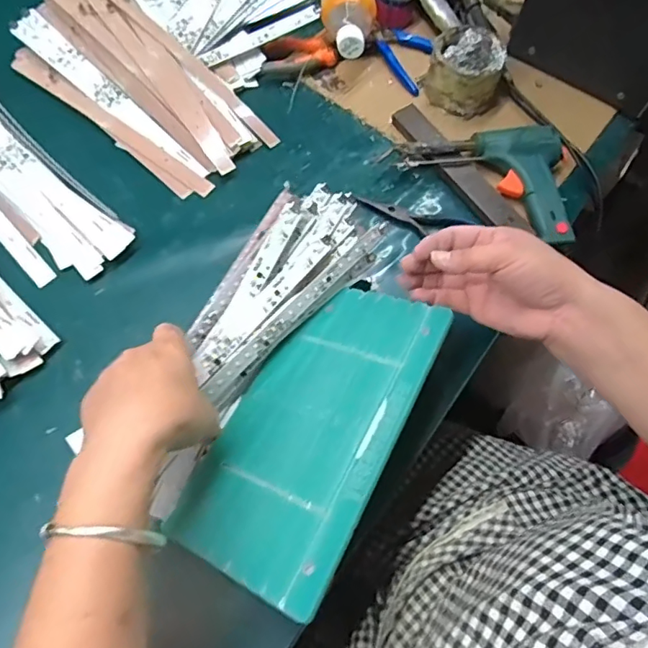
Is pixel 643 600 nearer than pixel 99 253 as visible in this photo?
Yes

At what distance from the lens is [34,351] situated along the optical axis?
46.0cm

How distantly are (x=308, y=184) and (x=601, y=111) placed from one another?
368 millimetres

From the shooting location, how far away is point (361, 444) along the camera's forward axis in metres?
0.375

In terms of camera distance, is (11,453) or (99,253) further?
(99,253)

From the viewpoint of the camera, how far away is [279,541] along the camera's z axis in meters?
0.361

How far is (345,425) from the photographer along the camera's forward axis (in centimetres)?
39.1

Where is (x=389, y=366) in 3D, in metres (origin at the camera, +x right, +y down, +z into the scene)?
(0.051, 0.032, 0.402)

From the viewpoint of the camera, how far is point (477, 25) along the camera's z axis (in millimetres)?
596

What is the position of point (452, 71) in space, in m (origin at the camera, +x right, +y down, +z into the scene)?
(0.141, -0.277, 0.544)

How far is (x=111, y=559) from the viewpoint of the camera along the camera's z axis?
0.294 metres

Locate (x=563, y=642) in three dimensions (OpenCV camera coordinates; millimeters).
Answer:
(103, 136, 223)

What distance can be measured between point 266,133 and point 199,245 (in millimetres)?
153

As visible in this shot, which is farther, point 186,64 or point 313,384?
point 186,64

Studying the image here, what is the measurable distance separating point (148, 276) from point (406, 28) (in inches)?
17.69

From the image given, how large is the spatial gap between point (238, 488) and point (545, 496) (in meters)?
0.276

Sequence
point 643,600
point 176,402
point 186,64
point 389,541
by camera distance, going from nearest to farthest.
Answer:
point 643,600 → point 176,402 → point 389,541 → point 186,64

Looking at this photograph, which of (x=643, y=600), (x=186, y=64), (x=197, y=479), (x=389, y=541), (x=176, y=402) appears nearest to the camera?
(x=643, y=600)

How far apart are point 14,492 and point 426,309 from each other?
1.146 feet

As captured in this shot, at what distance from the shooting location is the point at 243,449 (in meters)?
0.417

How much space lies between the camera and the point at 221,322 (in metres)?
0.440

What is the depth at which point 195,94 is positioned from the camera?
55.1 centimetres

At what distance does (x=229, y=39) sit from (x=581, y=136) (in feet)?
1.448
